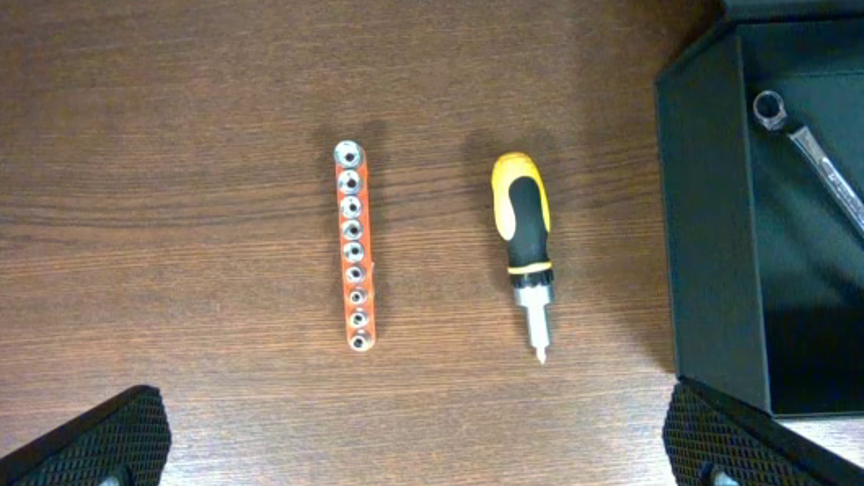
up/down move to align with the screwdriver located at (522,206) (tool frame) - 4.5 cm down.
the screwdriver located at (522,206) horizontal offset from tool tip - 5.6 cm right.
